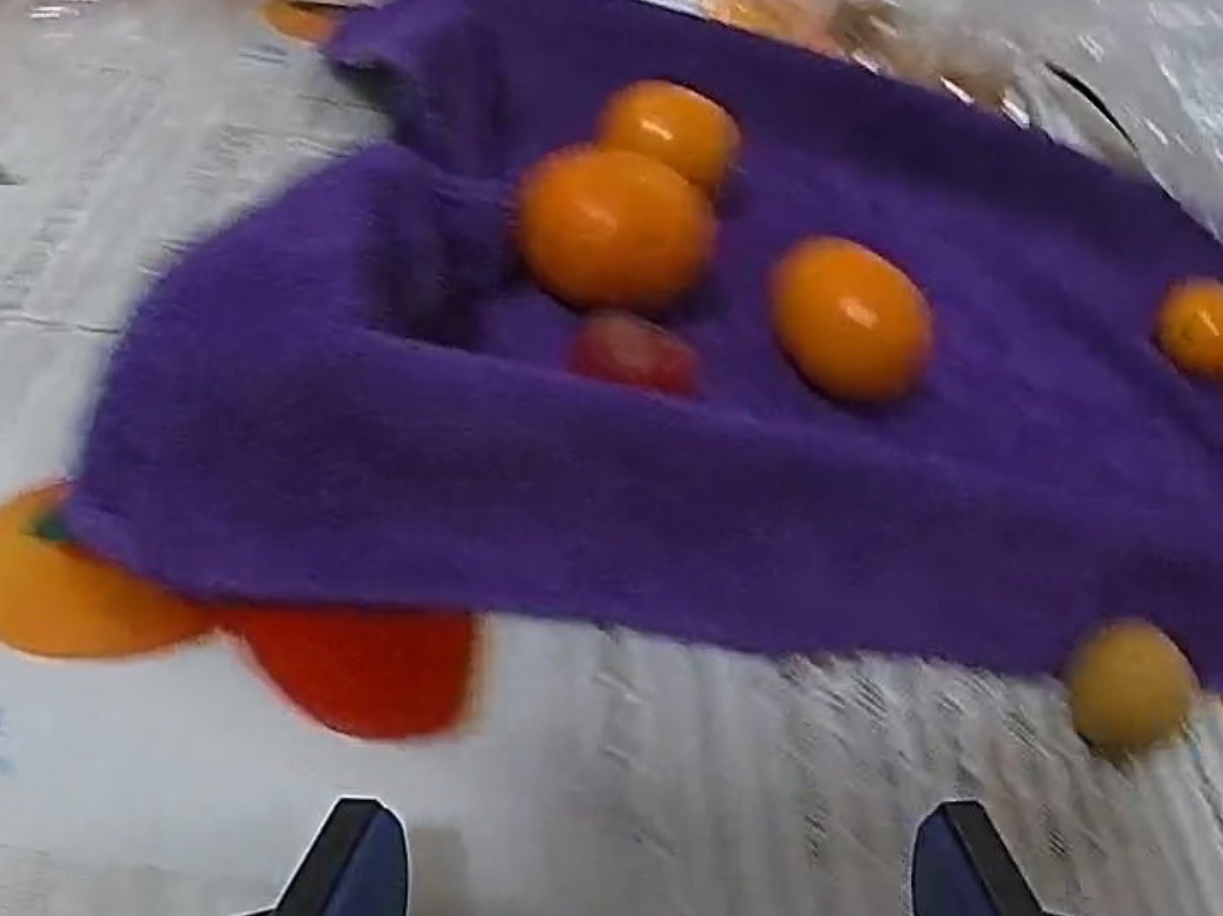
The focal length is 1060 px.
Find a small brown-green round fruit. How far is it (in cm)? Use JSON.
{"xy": [1131, 680], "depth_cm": 17.9}
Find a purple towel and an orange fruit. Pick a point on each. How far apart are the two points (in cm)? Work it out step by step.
Purple towel: pixel (341, 403), depth ≈ 14.5 cm
Orange fruit: pixel (608, 225), depth ≈ 20.9 cm
Offset across the image ≈ 5.7 cm
Depth offset = 20.9 - 14.5 = 6.4 cm
Total distance = sqrt(offset across the image^2 + depth offset^2) = sqrt(5.7^2 + 6.4^2) = 8.6 cm
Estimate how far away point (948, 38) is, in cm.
37.1
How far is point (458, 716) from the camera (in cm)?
15.2
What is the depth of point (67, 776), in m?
0.123
